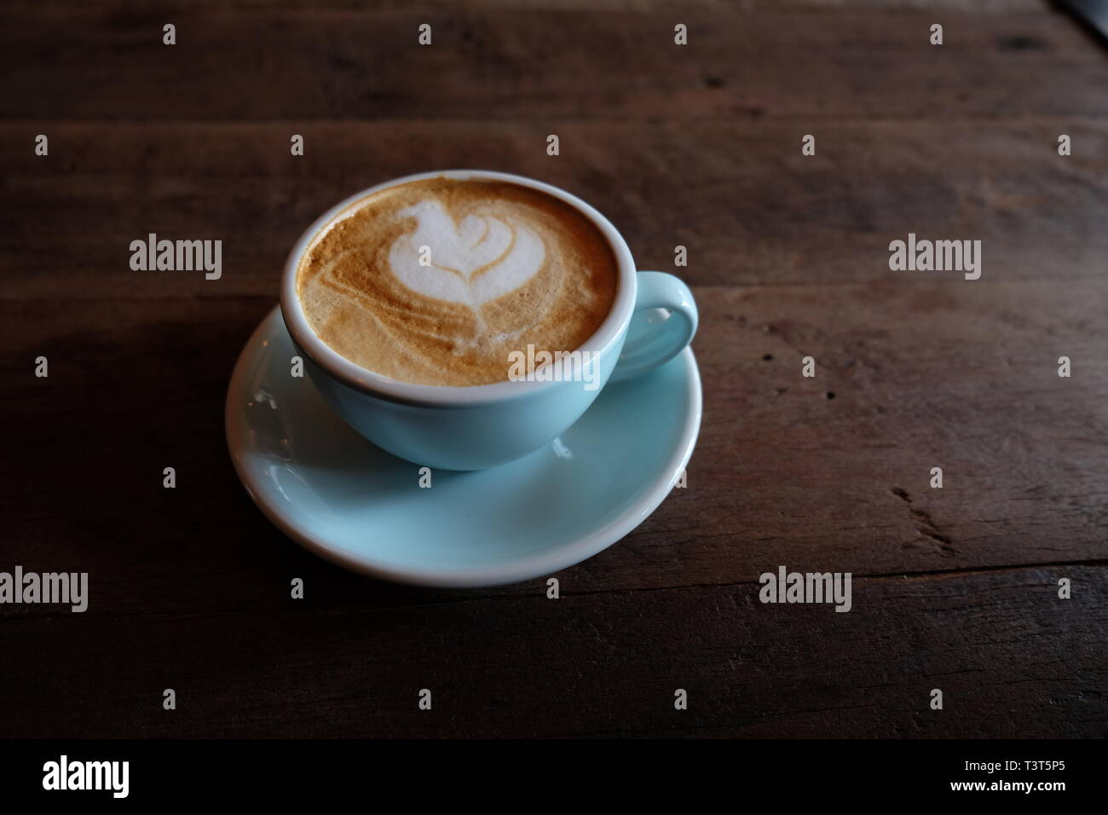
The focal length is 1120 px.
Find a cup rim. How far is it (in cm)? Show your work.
Location: (453, 393)
Edges: (291, 332), (632, 280)
Apparent size = √((632 − 291)² + (332 − 280)²) = 345 px
Actual size ≈ 9.9 cm
Depth = focal length × actual size / apparent size = 1120 × 9.9 / 345 = 32.1 cm
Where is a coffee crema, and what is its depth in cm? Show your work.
Location: (455, 280)
Edges: (298, 291), (615, 268)
Apparent size = √((615 − 298)² + (291 − 268)²) = 318 px
Actual size ≈ 9.9 cm
Depth = focal length × actual size / apparent size = 1120 × 9.9 / 318 = 34.9 cm
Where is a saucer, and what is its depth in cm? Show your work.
Location: (455, 505)
Edges: (236, 468), (675, 482)
Apparent size = √((675 − 236)² + (482 − 468)²) = 439 px
Actual size ≈ 13.5 cm
Depth = focal length × actual size / apparent size = 1120 × 13.5 / 439 = 34.4 cm
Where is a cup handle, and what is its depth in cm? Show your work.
Location: (656, 325)
Edges: (630, 378), (677, 279)
Apparent size = √((677 − 630)² + (378 − 279)²) = 110 px
Actual size ≈ 3.6 cm
Depth = focal length × actual size / apparent size = 1120 × 3.6 / 110 = 36.7 cm
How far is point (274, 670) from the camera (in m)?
0.317
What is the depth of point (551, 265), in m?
0.355
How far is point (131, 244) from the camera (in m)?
0.447
